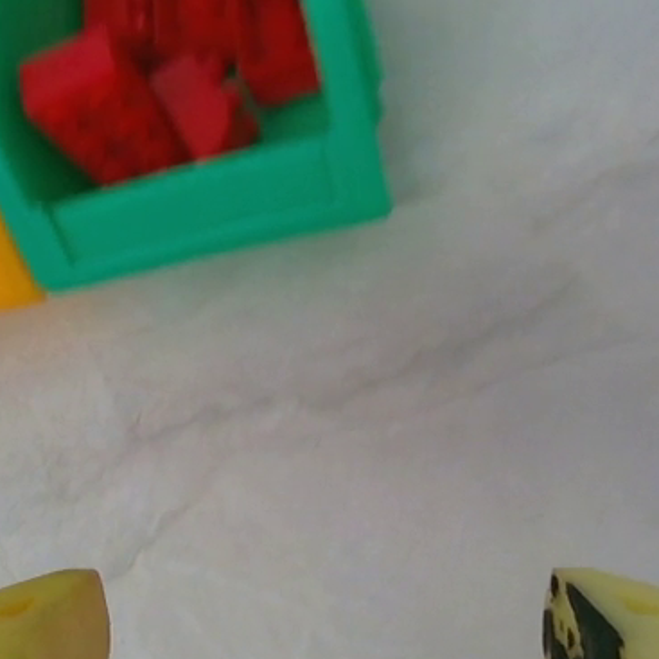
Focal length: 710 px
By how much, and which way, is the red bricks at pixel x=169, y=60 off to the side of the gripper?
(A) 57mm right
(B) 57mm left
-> (B) 57mm left
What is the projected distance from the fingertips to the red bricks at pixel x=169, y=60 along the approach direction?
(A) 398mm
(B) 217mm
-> (B) 217mm
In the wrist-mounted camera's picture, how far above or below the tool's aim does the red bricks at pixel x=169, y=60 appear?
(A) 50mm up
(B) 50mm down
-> (A) 50mm up
